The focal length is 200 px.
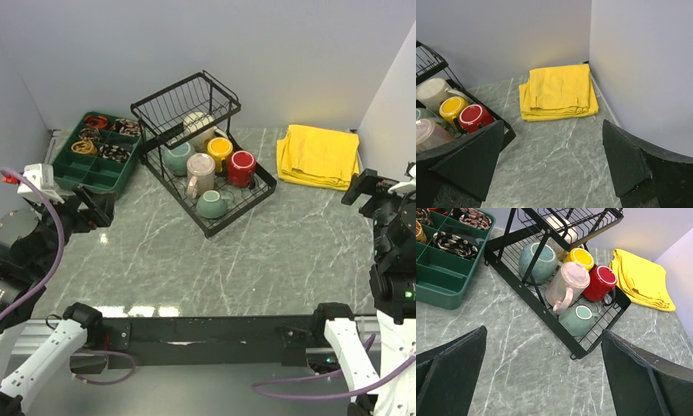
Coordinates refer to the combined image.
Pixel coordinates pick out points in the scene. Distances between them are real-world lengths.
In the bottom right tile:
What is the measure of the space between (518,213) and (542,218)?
0.313 meters

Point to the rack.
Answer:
(541, 304)

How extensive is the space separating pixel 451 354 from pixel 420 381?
23 millimetres

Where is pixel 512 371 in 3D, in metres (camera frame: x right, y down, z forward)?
(-0.099, 0.140, 0.482)

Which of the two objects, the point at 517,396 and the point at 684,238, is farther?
the point at 684,238

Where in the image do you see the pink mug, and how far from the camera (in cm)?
(567, 284), 50.7 cm

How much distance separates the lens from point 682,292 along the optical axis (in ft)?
2.892

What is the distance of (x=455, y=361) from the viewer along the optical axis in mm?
103

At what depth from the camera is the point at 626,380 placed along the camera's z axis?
101mm

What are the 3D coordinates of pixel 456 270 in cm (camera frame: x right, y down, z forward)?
(-25.6, -10.9, 52.5)

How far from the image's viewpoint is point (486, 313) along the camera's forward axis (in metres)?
0.524

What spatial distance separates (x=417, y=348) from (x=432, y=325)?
0.056m

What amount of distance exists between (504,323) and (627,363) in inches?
18.28

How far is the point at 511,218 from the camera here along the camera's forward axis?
0.442m

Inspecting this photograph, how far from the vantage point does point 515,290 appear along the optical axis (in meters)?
0.560

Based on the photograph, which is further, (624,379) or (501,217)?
(501,217)

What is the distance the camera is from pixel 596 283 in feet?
1.995

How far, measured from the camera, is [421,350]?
1.396ft

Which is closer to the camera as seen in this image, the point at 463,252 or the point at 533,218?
the point at 533,218
